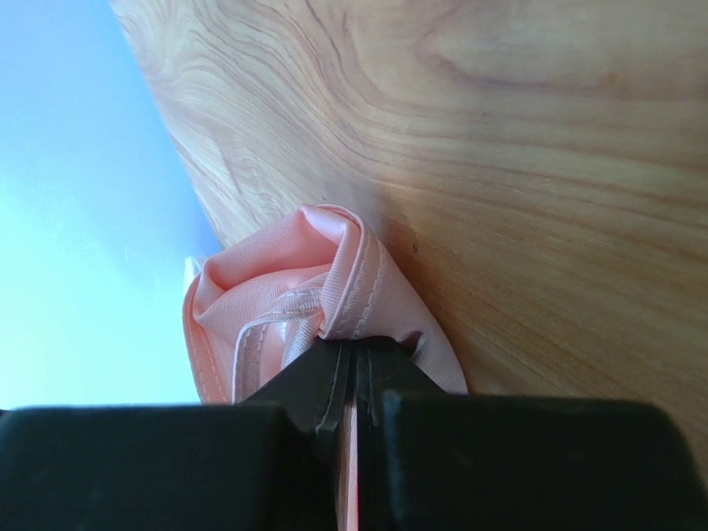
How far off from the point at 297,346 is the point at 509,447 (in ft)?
0.294

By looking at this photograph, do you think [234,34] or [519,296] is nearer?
[519,296]

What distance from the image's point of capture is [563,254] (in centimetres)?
7.0

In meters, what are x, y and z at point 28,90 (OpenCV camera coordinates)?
(-0.367, -0.198, 0.531)

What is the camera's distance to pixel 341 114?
117 millimetres

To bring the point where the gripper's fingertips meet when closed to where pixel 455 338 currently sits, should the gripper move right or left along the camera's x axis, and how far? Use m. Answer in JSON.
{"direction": "right", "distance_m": 0.025}

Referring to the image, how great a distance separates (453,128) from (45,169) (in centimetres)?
63.1

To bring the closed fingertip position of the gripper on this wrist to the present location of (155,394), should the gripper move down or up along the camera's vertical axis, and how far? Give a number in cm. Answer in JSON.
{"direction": "down", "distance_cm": 19.1}

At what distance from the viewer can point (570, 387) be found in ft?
0.275

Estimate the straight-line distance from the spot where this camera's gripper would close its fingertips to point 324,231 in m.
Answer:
0.035

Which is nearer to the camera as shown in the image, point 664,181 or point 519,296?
point 664,181

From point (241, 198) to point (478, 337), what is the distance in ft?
0.760

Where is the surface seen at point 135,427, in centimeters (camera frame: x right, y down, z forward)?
(-1.5, 1.1, 3.3)

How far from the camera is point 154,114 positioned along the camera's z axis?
0.595 meters

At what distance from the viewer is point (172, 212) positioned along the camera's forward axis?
2.153 ft

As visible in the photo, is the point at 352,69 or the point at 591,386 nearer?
the point at 591,386

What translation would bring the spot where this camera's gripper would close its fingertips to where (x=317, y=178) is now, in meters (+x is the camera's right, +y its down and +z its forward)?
(-0.011, -0.045, 0.006)

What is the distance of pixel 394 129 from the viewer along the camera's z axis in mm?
97

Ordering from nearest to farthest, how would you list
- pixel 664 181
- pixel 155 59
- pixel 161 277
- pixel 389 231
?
pixel 664 181 → pixel 389 231 → pixel 155 59 → pixel 161 277

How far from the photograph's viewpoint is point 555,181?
0.065 metres

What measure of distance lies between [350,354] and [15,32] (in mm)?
604

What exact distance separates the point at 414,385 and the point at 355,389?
0.011 m

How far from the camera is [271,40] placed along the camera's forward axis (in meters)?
0.135

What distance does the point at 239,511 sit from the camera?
3.0cm

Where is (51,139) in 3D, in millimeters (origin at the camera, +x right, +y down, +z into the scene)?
(-358, -150, 559)

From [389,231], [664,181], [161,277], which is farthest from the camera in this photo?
[161,277]
